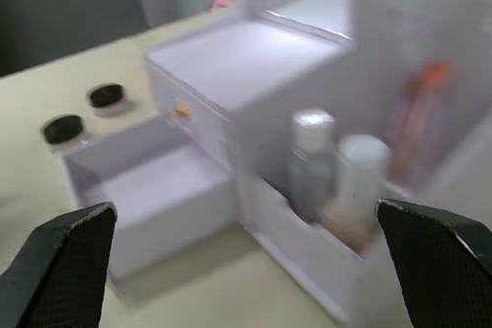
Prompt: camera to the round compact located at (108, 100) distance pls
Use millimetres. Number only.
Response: 535

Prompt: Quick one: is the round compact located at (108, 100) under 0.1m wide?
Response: Yes.

